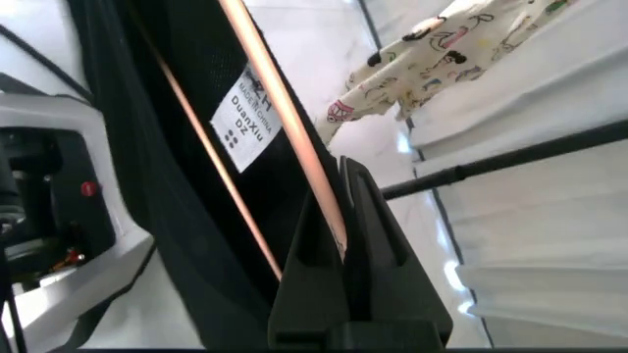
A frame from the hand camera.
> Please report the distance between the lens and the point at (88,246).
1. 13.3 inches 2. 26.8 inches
2.
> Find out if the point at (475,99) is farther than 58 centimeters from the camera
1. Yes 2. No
1.
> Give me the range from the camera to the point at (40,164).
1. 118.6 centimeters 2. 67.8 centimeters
2.
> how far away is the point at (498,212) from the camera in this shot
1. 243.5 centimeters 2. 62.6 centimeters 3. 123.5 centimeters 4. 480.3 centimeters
3.
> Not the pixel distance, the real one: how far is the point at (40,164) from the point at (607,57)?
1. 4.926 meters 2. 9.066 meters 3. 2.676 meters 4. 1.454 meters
4.
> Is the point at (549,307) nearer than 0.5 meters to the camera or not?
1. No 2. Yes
1.
